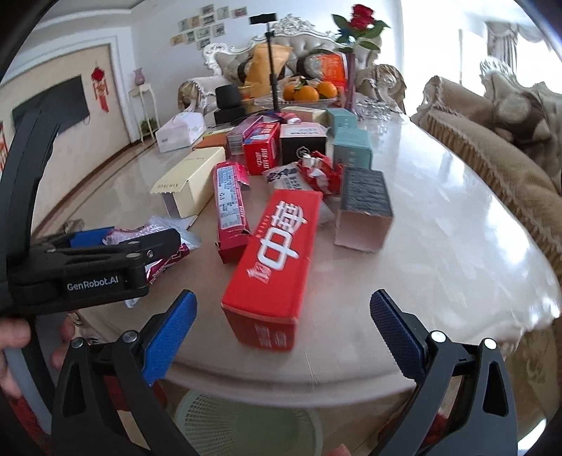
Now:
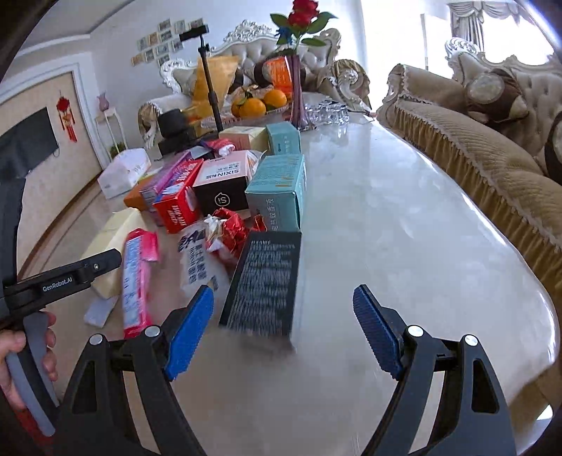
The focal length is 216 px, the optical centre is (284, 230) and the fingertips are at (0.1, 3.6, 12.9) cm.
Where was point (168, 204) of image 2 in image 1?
[258, 147]
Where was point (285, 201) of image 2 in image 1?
[363, 154]
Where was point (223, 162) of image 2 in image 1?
[301, 126]
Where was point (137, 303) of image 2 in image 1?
[237, 209]
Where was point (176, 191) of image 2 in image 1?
[265, 138]
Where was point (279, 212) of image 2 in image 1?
[357, 163]
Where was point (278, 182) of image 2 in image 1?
[357, 141]
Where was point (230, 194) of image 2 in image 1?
[310, 149]
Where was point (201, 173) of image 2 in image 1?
[284, 130]
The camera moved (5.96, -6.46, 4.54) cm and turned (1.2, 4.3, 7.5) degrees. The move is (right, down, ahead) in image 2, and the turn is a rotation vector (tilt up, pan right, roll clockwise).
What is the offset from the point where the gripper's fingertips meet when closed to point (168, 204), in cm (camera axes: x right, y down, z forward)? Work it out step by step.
Same point in image 1: (258, 147)
Lens distortion: too large to triangulate
Depth by eye ≈ 20.7 cm
Right of the camera ≈ -12.4 cm
Down from the camera ≈ -2.8 cm
Offset = (right, down, depth) - fingertips = (-12.4, -2.8, 20.7) - (0.1, 3.6, 12.9) = (-12.5, -6.4, 7.8) cm
Between the fingers? no
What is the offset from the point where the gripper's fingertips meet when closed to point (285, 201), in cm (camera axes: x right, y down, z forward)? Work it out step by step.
Same point in image 1: (363, 154)
Lens distortion: too large to triangulate
Depth by eye ≈ 18.3 cm
Right of the camera = (x - centre x) × depth / focal length = (285 - 284) × 18.3 / 216 = 0.1 cm
Down from the camera = (y - centre y) × depth / focal length = (201 - 230) × 18.3 / 216 = -2.5 cm
Offset = (right, down, depth) - fingertips = (0.1, -2.5, 18.3) - (0.1, 3.6, 12.9) = (0.0, -6.1, 5.4) cm
Between the fingers? no
